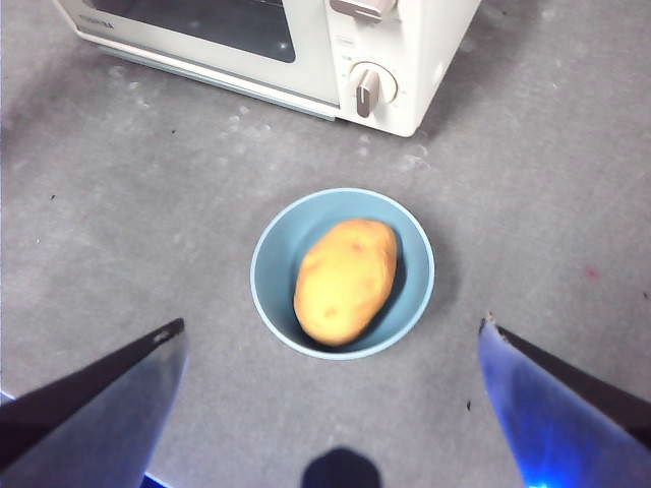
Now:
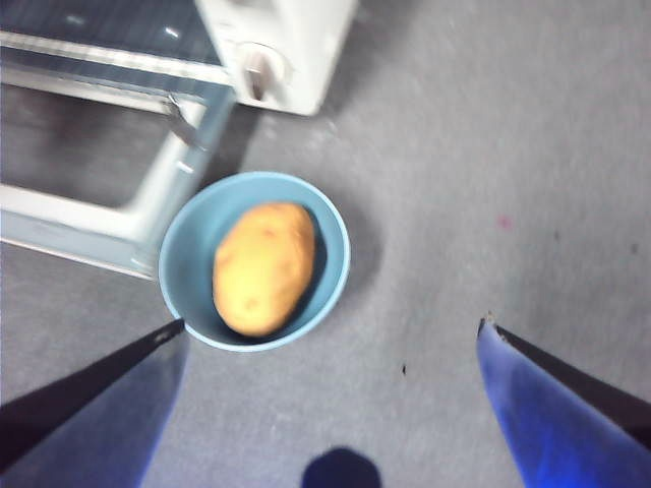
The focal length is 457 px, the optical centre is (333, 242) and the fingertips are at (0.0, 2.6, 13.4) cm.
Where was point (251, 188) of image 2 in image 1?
[342, 201]
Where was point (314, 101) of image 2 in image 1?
[415, 125]
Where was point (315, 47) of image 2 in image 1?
[426, 72]
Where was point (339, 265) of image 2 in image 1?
[421, 290]
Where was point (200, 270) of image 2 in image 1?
[285, 273]
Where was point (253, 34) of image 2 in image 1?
[372, 53]
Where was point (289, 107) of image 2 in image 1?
[389, 127]
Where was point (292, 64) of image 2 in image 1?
[402, 87]
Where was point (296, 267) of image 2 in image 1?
[378, 285]
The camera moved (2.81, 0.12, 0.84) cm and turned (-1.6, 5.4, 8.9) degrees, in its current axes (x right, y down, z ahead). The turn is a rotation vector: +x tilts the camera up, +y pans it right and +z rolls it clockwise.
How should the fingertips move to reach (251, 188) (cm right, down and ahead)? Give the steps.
Same point in image 1: (342, 201)
Lens distortion: small
Corrected for the turn = (342, 201) rotated by (1.6, -5.4, -8.9) degrees = (291, 190)
Disparity in x = 291 - 251 = 40 px
Pixels from centre = 291 - 333 = -42 px
Depth = (focal length * move right - pixels from centre * move ahead) / disparity = (457 * 2.81 - (-42) * 0.84) / 40 = (1284.17 - (-35.28)) / 40 = 1319.45 / 40 = 33.0 cm
Right of the camera = (x - centre x) * depth / focal length = (251 - 333) * 33.0 / 457 = -5.9 cm
Down from the camera = (y - centre y) * depth / focal length = (188 - 242) * 33.0 / 457 = -3.9 cm
From the fingertips = (right, down, depth) - fingertips = (-5.9, -3.9, 33.0) - (0.0, 2.6, 13.4) = (-5.9, -6.5, 19.6) cm
Between the fingers? no
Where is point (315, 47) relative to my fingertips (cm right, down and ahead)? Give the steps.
Same point in image 1: (426, 72)
Lens distortion: small
Corrected for the turn = (426, 72) rotated by (1.6, -5.4, -8.9) degrees = (355, 50)
Disparity in x = 355 - 315 = 40 px
Pixels from centre = 355 - 333 = 22 px
Depth = (focal length * move right - pixels from centre * move ahead) / disparity = (457 * 2.81 - 22 * 0.84) / 40 = (1284.17 - 18.48) / 40 = 1265.69 / 40 = 31.6 cm
Right of the camera = (x - centre x) * depth / focal length = (315 - 333) * 31.6 / 457 = -1.2 cm
Down from the camera = (y - centre y) * depth / focal length = (47 - 242) * 31.6 / 457 = -13.5 cm
From the fingertips = (right, down, depth) - fingertips = (-1.2, -13.5, 31.6) - (0.0, 2.6, 13.4) = (-1.2, -16.1, 18.2) cm
Between the fingers? no
